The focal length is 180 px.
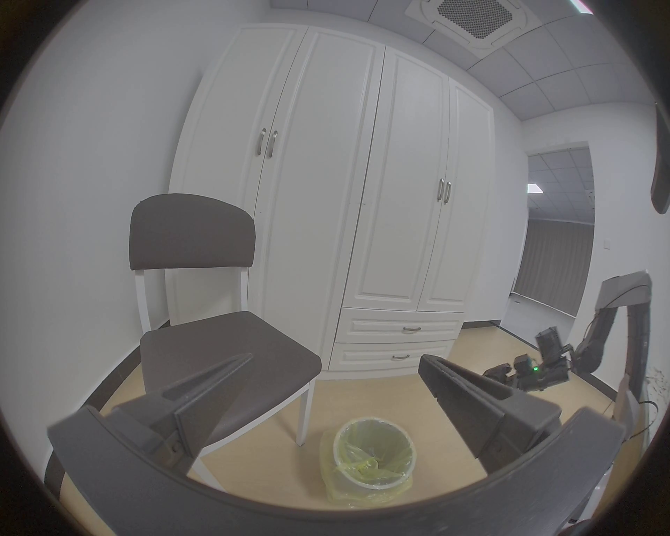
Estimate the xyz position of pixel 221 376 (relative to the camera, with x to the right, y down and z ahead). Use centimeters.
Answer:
(-4.9, 4.6, 6.3)

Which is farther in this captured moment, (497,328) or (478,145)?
(497,328)

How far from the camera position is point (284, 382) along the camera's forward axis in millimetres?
334

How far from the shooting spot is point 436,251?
31.82 inches

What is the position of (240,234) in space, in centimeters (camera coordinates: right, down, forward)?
(-30.4, -11.4, 54.4)

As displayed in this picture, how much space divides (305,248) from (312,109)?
0.569 m

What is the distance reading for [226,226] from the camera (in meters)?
0.498

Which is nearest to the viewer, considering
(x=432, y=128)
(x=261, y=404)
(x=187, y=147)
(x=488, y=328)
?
(x=261, y=404)

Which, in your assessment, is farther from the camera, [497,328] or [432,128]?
[497,328]

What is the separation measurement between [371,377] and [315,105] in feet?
4.418

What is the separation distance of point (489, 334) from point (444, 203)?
1.886m

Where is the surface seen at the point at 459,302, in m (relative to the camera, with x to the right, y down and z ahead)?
(0.721, 0.193, 0.915)

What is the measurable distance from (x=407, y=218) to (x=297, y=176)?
1.600ft

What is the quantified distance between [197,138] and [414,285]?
45.46 inches

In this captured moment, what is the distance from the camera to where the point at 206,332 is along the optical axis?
1.385 feet

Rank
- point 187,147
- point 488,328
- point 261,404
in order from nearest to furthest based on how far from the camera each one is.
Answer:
point 261,404, point 187,147, point 488,328

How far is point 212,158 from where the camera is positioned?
548 mm

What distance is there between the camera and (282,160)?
0.604m

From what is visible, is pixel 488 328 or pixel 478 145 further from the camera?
pixel 488 328

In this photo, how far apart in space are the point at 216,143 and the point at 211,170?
114mm

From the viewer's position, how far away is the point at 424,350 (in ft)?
3.089

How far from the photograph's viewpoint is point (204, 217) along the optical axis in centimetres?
43.7

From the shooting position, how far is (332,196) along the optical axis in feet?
2.196
